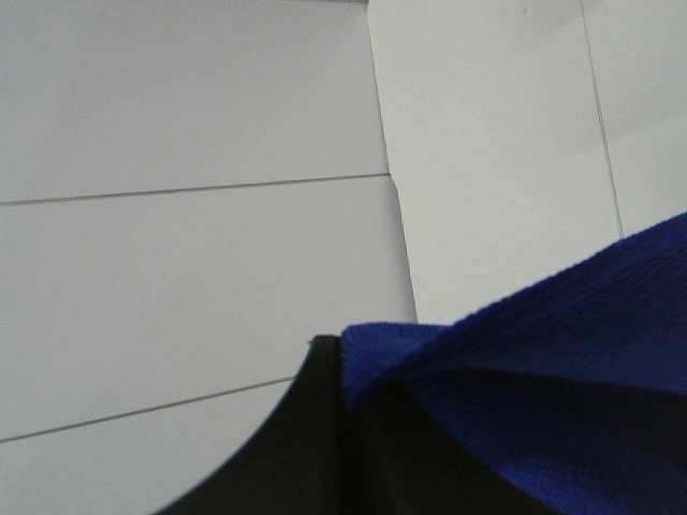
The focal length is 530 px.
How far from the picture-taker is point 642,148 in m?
0.613

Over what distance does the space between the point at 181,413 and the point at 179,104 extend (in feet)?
1.997

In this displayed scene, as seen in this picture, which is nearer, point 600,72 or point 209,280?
point 600,72

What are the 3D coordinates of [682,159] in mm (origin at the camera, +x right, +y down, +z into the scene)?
(363, -80, 570)

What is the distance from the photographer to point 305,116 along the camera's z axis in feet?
3.830

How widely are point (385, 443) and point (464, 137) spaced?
2.983 feet

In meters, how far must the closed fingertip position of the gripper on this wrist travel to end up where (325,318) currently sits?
1.030

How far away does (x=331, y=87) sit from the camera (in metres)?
1.194

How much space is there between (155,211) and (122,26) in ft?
1.216

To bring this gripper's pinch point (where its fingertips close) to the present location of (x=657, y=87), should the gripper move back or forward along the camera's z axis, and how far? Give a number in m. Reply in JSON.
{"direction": "forward", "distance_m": 0.467}

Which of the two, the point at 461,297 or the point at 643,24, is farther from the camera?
the point at 461,297

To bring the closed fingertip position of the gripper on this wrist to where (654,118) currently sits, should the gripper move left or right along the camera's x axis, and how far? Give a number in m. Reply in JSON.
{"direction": "right", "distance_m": 0.348}

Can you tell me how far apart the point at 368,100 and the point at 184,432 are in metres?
0.806

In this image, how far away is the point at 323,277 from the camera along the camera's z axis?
1.147m

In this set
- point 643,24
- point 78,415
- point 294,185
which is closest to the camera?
point 643,24

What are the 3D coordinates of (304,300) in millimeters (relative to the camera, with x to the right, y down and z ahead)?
(-79, 142, 1127)

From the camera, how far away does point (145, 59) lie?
1060 mm

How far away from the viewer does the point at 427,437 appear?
77 millimetres

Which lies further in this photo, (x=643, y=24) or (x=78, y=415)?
(x=78, y=415)

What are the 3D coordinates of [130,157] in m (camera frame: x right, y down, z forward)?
(-0.411, -0.150, 1.037)

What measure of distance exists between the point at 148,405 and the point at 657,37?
98.2 cm

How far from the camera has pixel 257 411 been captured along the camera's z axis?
1068 millimetres

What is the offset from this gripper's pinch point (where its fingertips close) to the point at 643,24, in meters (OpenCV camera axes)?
(0.336, -0.265, 0.474)

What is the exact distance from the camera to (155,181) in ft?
3.440

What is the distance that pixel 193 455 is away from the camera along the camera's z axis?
1.019 meters

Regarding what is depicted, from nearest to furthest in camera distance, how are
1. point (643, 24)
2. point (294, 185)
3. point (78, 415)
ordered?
point (643, 24) < point (78, 415) < point (294, 185)

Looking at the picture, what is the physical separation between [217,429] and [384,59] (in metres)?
0.854
